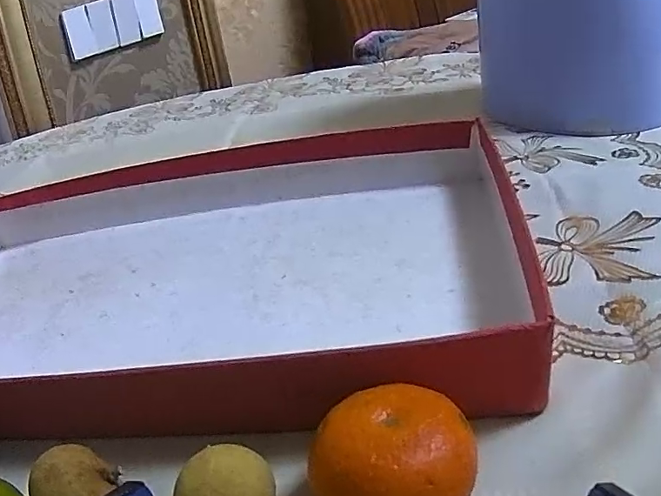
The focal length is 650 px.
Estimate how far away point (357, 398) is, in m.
0.167
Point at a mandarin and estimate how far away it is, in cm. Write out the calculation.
Pixel: (395, 459)
Edges: (308, 466), (477, 466)
Apparent span = 477 - 308 = 169 px
Physical span ≈ 4.2 cm
Distance = focal length · physical span / apparent span = 650 · 4.2 / 169 = 16.2 cm
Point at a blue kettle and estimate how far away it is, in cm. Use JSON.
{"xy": [588, 27], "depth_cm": 36.8}
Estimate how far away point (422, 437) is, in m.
0.155
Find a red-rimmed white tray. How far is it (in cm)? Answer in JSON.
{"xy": [230, 291], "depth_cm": 28.2}
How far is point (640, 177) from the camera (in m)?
0.326
